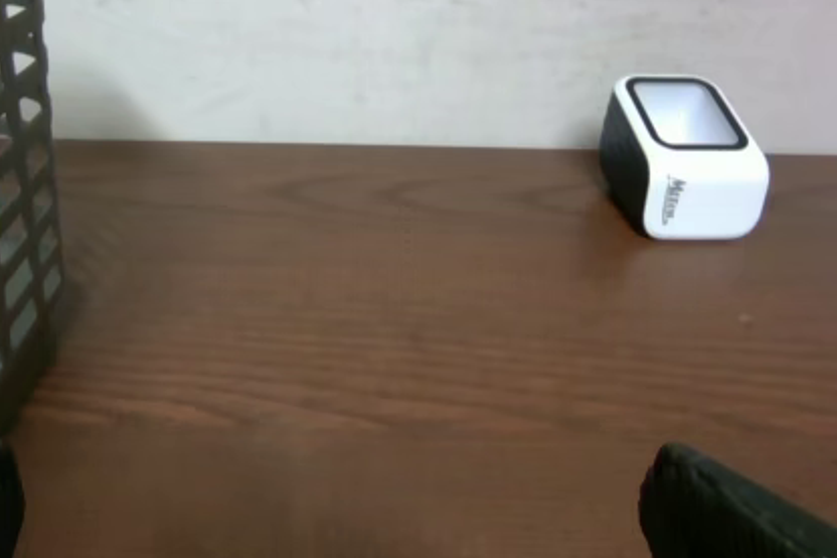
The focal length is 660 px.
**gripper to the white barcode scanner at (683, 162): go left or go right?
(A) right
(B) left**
(A)

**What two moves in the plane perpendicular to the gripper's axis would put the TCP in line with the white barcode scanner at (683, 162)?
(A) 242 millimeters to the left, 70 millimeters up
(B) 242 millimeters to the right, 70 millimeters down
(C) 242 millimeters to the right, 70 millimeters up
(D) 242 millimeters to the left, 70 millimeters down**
(B)

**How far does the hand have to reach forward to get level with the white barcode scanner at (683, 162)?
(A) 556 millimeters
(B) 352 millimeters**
(B)

